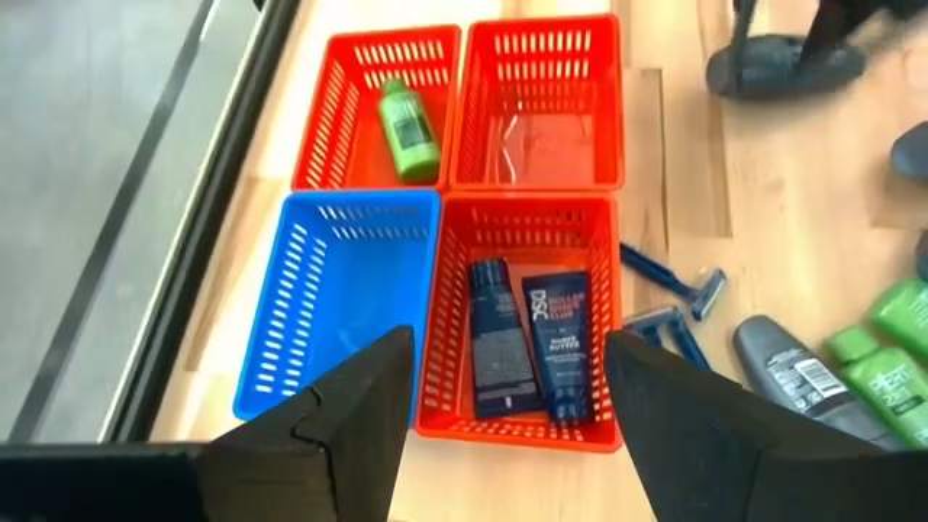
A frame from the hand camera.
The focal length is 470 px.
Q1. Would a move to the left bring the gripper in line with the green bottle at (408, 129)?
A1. Yes.

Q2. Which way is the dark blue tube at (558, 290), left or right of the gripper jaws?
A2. I'm going with right.

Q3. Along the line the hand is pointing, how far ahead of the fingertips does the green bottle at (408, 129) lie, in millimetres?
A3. That'd be 287 mm.

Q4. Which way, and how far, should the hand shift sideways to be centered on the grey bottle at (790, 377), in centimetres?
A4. Close to 17.3 cm to the right.

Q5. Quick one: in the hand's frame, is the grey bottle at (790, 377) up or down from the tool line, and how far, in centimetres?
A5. In the tool frame, the vertical correction needed to align with the grey bottle at (790, 377) is 9.5 cm down.

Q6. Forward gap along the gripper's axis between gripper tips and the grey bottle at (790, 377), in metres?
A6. 0.131 m.

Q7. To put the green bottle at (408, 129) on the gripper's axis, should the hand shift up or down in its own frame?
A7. In the end effector's frame, pointing straight at the green bottle at (408, 129) requires the gripper to move up.

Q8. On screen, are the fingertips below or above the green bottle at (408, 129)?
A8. The fingertips appear below the green bottle at (408, 129) in the shot.

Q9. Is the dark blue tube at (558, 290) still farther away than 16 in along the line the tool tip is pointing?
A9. No.

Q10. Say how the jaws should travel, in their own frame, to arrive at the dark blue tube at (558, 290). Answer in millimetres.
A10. Move the gripper 51 mm to the right, 70 mm down and 200 mm forward.

